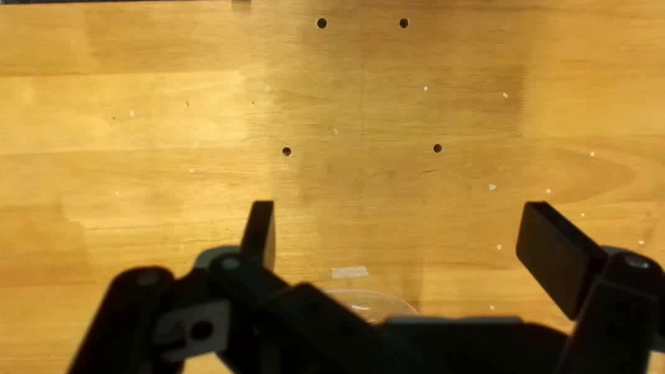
what is distance of the point at (x=206, y=1) to the camera
44.4 cm

distance camera the point at (x=128, y=225)
49.8 cm

What is the true 3D distance from the point at (x=268, y=156) to the point at (x=128, y=225)?
17.5 cm

is the point at (x=268, y=156) closer than 100 cm to the camera
Yep

how far is the point at (x=586, y=367) from the point at (x=68, y=119) in real life
51.5 cm

Of the point at (x=433, y=276) and the point at (x=586, y=367), which has the smaller depth?
The point at (x=586, y=367)

How far apart, point to point, are the point at (x=206, y=1) and the point at (x=4, y=346)?
46.7 cm

